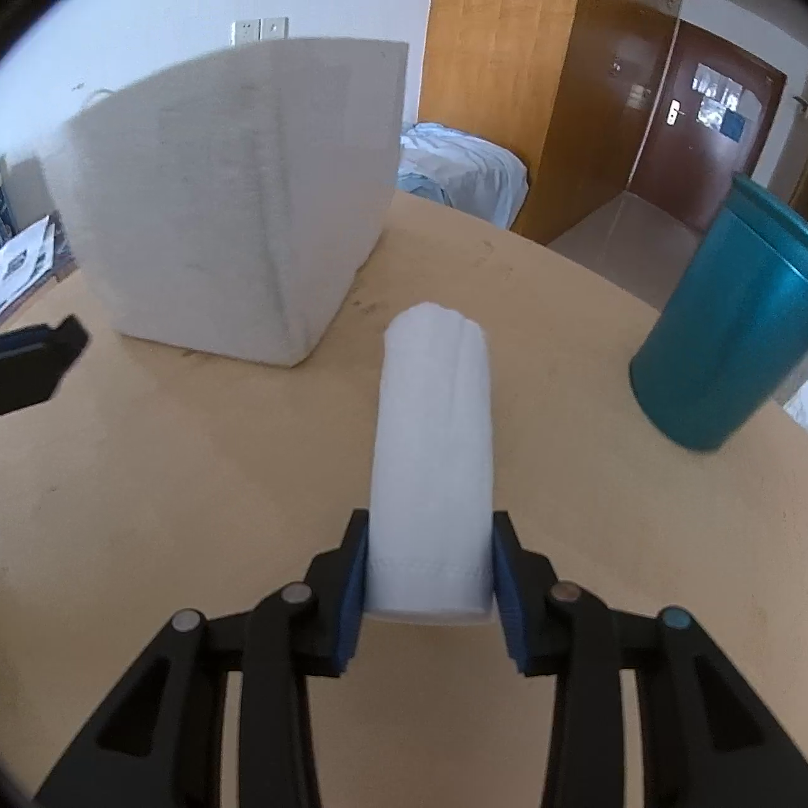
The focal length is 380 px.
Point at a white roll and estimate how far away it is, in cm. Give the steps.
Position in the image: (434, 467)
Opposite edges: (373, 460), (492, 466)
Size in pixels = √((492 - 373)² + (466 - 460)²) = 119 px
Physical size ≈ 3.6 cm
Distance from the camera = focal length × physical size / size in pixels = 380 × 3.6 / 119 = 11.5 cm
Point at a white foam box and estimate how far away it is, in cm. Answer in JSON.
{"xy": [223, 194], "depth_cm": 10.9}
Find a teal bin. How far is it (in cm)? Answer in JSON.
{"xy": [741, 346], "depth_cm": 13.6}
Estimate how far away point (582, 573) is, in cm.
14.8
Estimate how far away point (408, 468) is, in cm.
10.8
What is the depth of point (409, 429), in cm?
11.5
